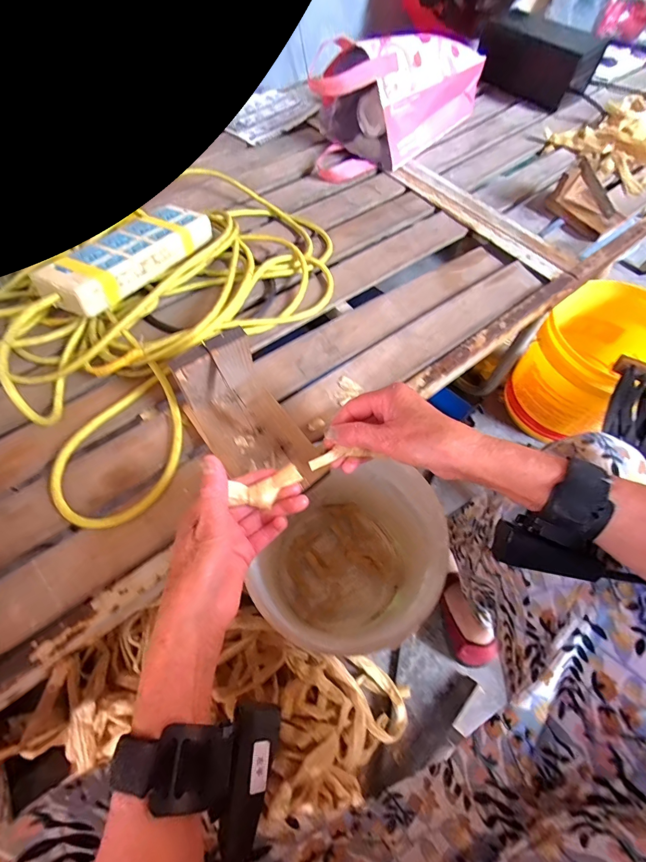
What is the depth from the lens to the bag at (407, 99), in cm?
65.0
